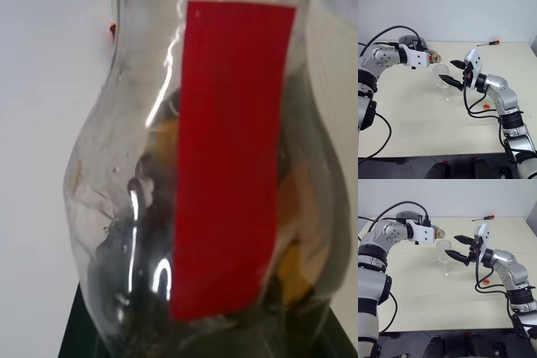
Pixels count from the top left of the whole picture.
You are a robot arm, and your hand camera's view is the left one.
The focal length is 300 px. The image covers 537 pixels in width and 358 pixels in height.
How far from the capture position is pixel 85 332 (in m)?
0.062

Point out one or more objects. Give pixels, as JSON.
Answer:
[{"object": "red label", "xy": [231, 164]}]

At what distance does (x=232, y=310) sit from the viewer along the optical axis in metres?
0.062

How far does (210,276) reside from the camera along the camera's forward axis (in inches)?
3.39

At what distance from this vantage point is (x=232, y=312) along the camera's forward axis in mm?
61

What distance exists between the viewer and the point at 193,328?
5.6 cm

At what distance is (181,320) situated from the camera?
0.194ft

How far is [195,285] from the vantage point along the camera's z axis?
0.078m
